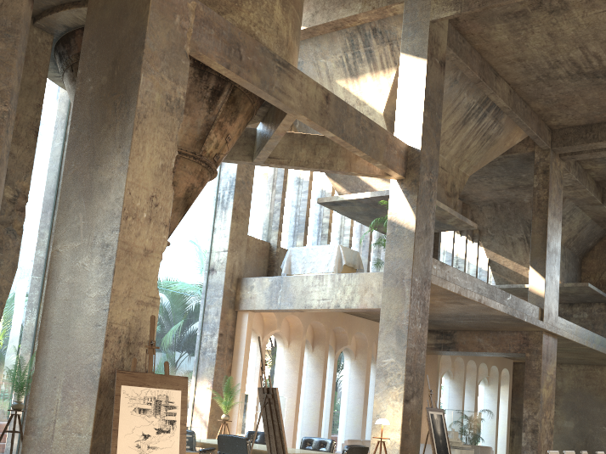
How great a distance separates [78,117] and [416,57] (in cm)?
787

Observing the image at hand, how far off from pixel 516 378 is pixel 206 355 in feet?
54.1

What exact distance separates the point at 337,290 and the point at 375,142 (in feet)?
10.5

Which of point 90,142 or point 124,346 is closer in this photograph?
point 124,346

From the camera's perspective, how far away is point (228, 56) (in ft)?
33.7

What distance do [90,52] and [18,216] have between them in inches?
124

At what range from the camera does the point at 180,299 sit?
56798 millimetres

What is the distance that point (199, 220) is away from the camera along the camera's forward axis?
6298cm

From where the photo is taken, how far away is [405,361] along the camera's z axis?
1290 cm

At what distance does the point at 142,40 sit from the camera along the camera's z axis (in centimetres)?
800

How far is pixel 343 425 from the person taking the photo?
190ft

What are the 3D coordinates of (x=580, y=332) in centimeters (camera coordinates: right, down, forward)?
(828, 313, 2168)

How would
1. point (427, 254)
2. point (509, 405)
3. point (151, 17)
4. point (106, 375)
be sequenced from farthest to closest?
point (509, 405)
point (427, 254)
point (151, 17)
point (106, 375)

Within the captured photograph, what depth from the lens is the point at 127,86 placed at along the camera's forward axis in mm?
7965

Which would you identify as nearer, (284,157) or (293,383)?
(284,157)

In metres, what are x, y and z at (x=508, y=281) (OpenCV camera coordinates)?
(7.55, 1.99, 27.02)

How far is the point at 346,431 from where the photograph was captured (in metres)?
19.5

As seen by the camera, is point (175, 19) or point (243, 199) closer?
point (175, 19)

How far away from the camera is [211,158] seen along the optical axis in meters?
11.6

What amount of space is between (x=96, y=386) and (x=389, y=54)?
1084 cm

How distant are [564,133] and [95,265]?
15.6 metres

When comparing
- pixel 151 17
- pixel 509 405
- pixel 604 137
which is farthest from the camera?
pixel 509 405

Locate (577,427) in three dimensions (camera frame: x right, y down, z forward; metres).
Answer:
(10.07, 7.33, 26.40)
